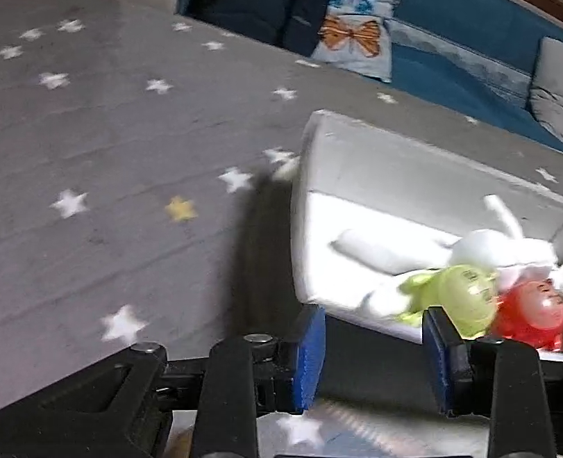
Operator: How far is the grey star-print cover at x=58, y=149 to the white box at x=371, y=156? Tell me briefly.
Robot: About 238 millimeters.
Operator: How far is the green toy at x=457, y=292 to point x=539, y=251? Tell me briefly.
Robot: About 116 millimeters.
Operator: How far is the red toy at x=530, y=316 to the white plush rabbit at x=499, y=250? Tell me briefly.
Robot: About 56 millimeters.
